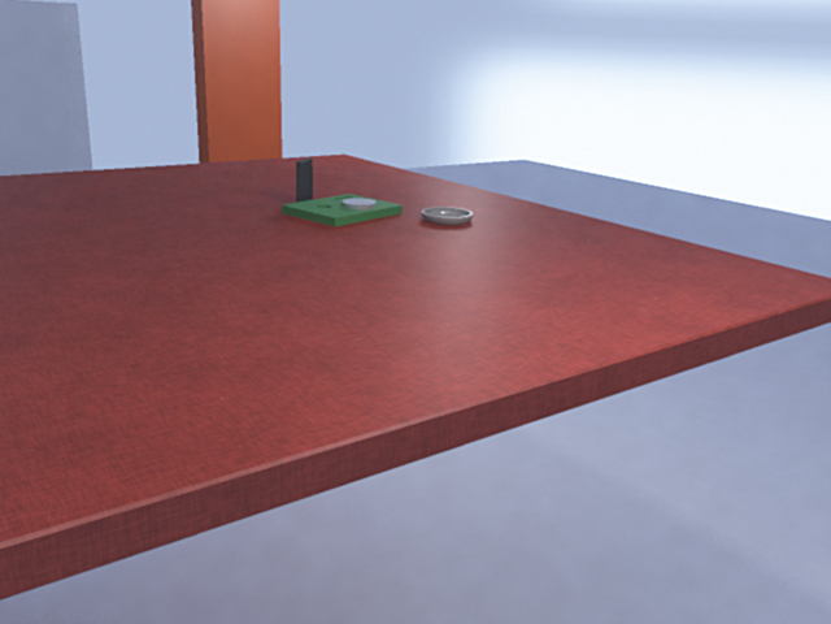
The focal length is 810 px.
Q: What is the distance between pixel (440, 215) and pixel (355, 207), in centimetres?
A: ~11.3 cm
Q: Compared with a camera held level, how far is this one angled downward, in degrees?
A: ~19°
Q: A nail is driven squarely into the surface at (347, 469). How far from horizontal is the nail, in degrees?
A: ~0°
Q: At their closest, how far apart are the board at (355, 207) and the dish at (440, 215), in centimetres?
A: ~3.3 cm
